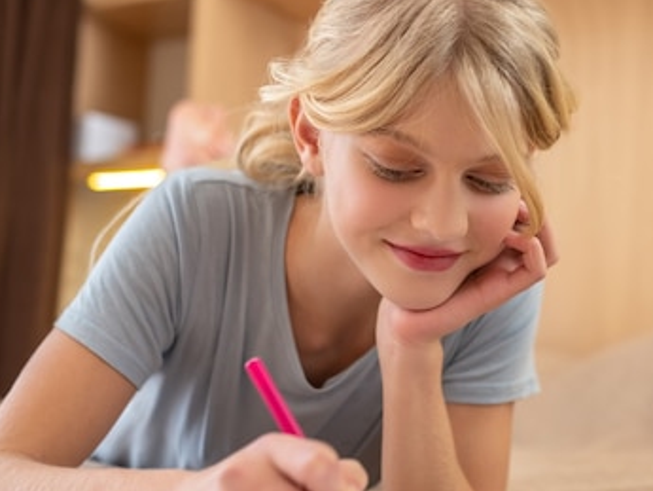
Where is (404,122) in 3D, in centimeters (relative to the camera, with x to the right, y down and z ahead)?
(6, -10, 82)

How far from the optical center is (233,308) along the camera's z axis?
106 centimetres

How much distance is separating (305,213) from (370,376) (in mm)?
194

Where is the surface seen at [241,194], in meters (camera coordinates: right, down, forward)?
(-0.09, -0.06, 1.09)

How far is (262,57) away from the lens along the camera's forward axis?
9.64 ft

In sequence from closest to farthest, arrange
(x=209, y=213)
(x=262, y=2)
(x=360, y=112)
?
(x=360, y=112) < (x=209, y=213) < (x=262, y=2)

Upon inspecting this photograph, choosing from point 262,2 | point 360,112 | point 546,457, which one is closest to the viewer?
point 360,112

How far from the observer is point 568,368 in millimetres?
2098

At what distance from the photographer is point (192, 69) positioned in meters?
2.76

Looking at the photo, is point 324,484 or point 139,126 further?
point 139,126

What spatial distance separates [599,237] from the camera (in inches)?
98.1

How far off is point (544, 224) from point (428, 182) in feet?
0.66

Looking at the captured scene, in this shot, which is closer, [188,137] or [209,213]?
[209,213]

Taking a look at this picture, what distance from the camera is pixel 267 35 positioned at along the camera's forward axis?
9.75 feet

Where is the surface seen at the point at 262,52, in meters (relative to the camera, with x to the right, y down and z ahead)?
(-0.19, -0.56, 2.94)

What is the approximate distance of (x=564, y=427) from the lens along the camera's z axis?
6.09ft

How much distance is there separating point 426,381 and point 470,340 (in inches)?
5.7

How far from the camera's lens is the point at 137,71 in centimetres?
329

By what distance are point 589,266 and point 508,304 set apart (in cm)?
148

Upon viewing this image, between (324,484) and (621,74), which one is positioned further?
(621,74)

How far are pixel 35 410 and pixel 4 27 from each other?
2.09m

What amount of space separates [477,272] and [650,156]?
1619mm

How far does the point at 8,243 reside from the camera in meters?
2.75
